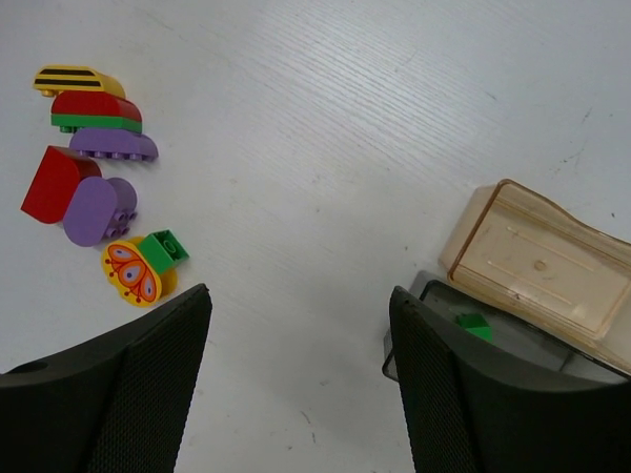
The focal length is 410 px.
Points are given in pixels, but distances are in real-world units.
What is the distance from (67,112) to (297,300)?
9.77 inches

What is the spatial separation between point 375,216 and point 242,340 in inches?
6.54

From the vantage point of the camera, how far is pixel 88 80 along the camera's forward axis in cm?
33.6

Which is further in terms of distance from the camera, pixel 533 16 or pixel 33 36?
pixel 33 36

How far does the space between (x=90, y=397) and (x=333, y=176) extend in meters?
0.30

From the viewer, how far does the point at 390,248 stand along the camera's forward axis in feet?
1.16

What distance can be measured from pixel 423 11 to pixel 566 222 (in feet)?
0.67

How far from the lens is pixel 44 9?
36.6 centimetres

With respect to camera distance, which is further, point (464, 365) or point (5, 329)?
point (5, 329)

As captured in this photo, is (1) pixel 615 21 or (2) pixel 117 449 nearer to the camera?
(2) pixel 117 449

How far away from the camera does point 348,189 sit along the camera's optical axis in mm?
352

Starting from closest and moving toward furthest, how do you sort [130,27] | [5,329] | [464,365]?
[464,365], [130,27], [5,329]

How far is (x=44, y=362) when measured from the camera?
0.08 m

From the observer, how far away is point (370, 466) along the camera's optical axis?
0.38 meters

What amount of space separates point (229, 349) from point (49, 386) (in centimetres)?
33.2

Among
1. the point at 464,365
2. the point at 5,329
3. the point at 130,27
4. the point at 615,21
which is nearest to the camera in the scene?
the point at 464,365

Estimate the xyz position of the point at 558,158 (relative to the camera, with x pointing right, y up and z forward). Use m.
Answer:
(0.196, 0.063, 0.330)

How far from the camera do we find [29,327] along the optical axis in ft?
1.32

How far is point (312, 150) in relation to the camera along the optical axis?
1.156 feet

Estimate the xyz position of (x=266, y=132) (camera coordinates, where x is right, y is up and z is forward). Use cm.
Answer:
(-4.2, 8.9, 35.5)

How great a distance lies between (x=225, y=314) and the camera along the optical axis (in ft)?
1.24

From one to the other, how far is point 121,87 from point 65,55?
0.200 feet

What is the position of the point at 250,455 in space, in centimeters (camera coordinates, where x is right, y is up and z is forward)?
(-6.2, -21.2, 39.0)
